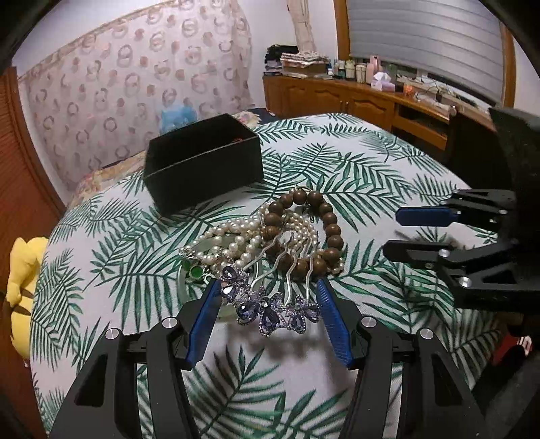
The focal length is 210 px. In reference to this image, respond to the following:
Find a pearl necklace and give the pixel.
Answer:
(233, 241)

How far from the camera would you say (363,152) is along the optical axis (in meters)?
0.277

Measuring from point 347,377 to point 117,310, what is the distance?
192 millimetres

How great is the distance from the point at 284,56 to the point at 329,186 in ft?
6.130

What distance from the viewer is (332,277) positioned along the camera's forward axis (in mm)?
153

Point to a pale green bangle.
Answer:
[189, 287]

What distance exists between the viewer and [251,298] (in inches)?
4.45

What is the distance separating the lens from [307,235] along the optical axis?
0.180 m

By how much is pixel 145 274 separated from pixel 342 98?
1.535 m

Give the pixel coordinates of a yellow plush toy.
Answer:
[20, 280]

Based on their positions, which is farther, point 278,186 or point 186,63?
point 186,63

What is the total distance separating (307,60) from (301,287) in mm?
1788

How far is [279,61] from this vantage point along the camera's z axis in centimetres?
152.1

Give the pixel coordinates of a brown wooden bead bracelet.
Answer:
[332, 233]

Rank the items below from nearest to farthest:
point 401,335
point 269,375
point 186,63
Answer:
point 401,335
point 269,375
point 186,63

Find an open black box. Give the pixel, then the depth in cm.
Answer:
(203,162), 19.2 cm

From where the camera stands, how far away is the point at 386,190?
215 millimetres

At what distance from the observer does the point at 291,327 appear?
4.20 inches

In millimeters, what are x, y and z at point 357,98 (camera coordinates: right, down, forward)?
(577, -866, 1074)

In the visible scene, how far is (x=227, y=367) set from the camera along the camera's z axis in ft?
0.371

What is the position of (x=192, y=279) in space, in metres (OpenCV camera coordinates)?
(-0.063, 0.040, 0.160)

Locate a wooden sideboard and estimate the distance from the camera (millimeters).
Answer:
(354,98), 1094 millimeters

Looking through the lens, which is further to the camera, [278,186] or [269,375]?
[278,186]
